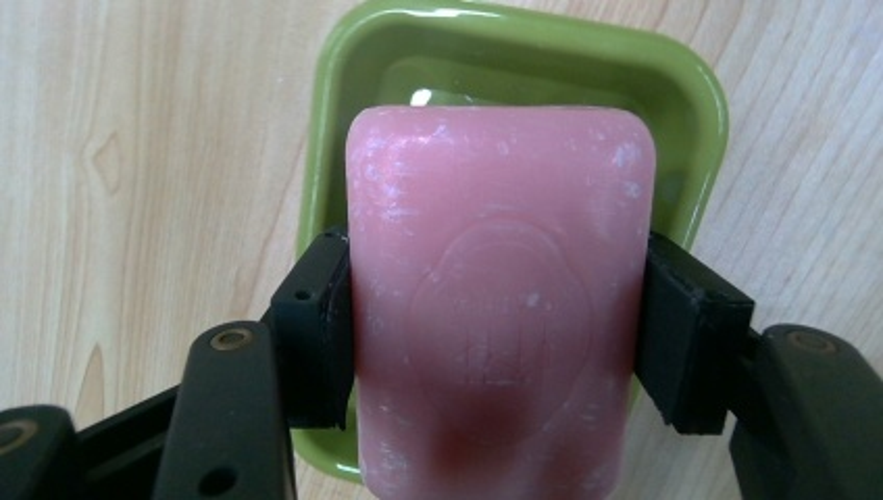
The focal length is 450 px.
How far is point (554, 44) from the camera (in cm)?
9.4
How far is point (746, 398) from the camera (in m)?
0.069
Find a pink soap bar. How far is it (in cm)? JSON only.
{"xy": [498, 192], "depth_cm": 7.0}
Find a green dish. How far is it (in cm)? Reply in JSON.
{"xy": [448, 53], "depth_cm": 11.1}
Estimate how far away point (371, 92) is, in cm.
11.9
